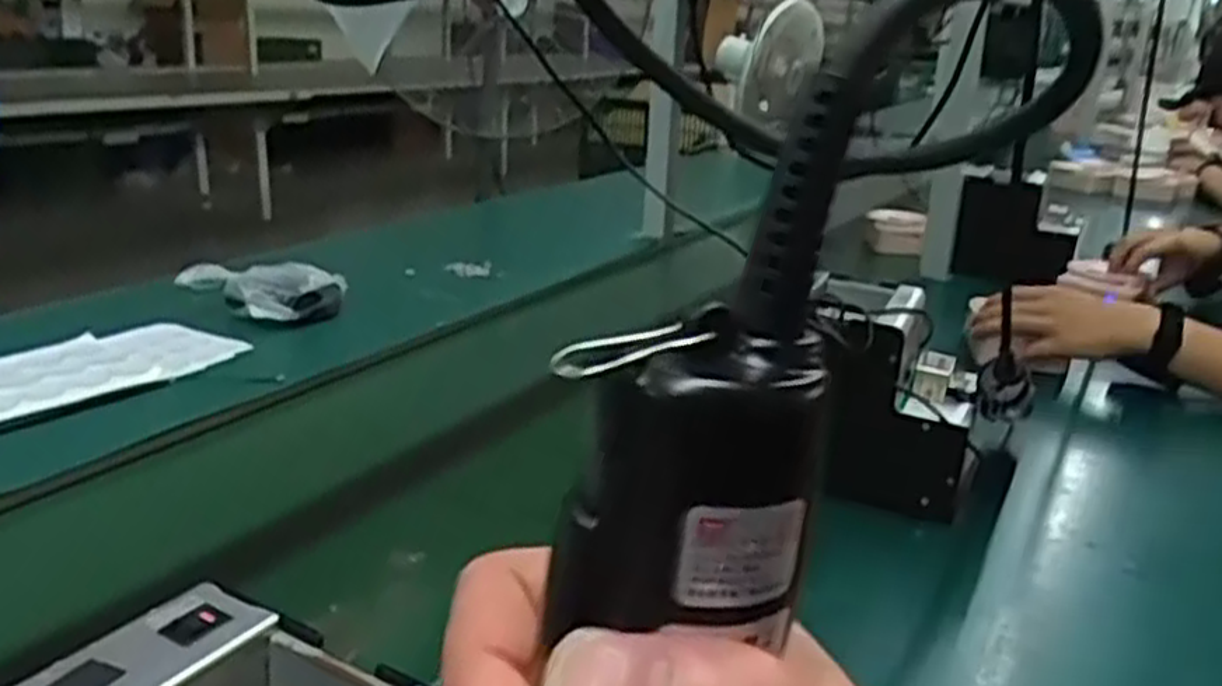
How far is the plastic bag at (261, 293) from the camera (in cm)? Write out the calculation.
Endpoints: (174, 283), (347, 281)
True size: about 20.4 cm
Apparent size = sqrt((347 - 174)^2 + (283 - 281)^2) = 173 px
Focal length: about 1020 px
Distance = focal length * true size / apparent size = 1020 * 20.4 / 173 = 120.3 cm
